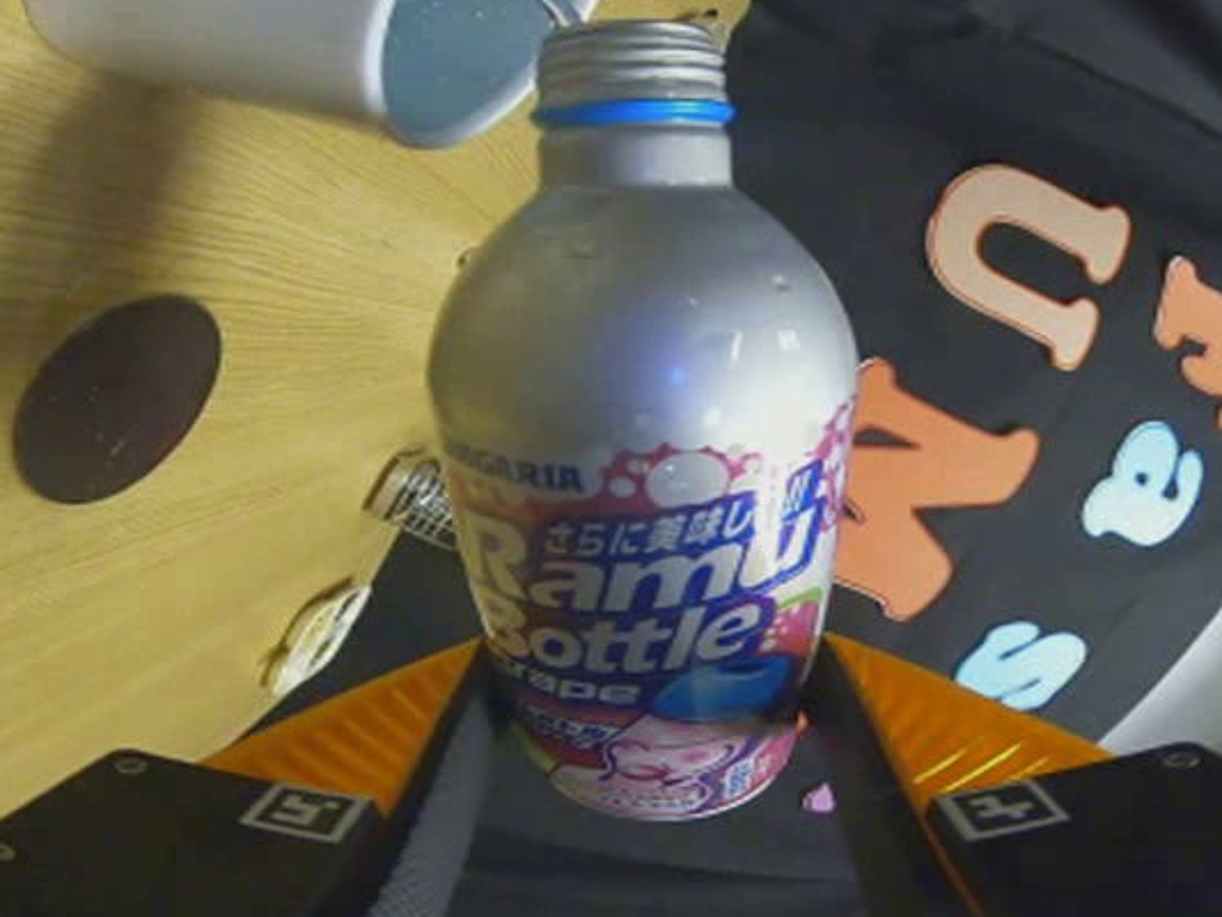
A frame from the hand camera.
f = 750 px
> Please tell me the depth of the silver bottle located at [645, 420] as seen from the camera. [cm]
The camera is 8.5 centimetres from the silver bottle located at [645, 420].
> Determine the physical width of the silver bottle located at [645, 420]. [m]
Probably around 0.054 metres.
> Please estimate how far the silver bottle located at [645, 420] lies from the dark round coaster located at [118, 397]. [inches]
Approximately 8.2 inches.
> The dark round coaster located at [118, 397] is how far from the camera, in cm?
Depth: 20.4 centimetres.
